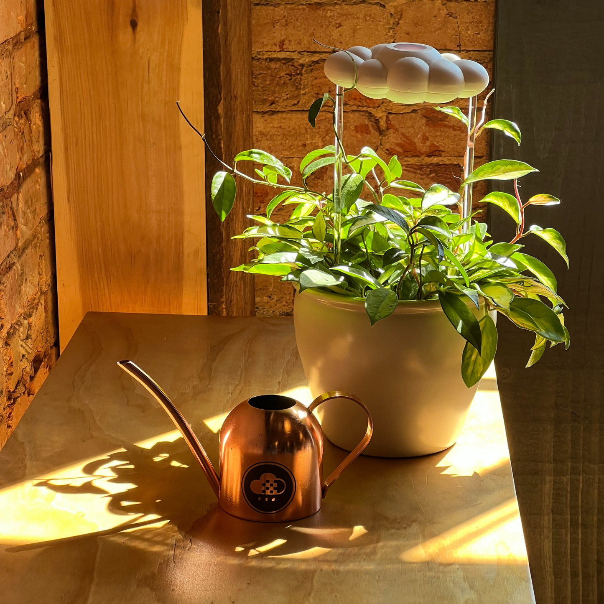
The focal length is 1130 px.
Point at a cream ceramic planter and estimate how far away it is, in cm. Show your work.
Pixel: (384, 373)
Edges: (295, 304), (460, 429)
Apparent size = √((460 - 295)² + (429 - 304)²) = 207 px
Actual size ≈ 21.8 cm
Depth = focal length × actual size / apparent size = 1130 × 21.8 / 207 = 119.0 cm
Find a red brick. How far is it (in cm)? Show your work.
Pixel: (318, 26)
Edges: (252, 28), (389, 24)
Apparent size = √((389 - 252)² + (28 - 24)²) = 137 px
Actual size ≈ 21.5 cm
Depth = focal length × actual size / apparent size = 1130 × 21.5 / 137 = 177.3 cm
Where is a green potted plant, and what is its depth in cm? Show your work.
Pixel: (397, 282)
Edges: (258, 150), (476, 388)
Apparent size = √((476 - 258)² + (388 - 150)²) = 323 px
Actual size ≈ 34.2 cm
Depth = focal length × actual size / apparent size = 1130 × 34.2 / 323 = 119.6 cm
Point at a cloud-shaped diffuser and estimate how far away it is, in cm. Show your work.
Pixel: (406, 72)
Edges: (324, 66), (487, 81)
Apparent size = √((487 - 324)² + (81 - 66)²) = 164 px
Actual size ≈ 16.9 cm
Depth = focal length × actual size / apparent size = 1130 × 16.9 / 164 = 116.4 cm
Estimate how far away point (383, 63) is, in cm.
116.7
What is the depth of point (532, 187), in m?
1.83
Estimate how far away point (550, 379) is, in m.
1.92
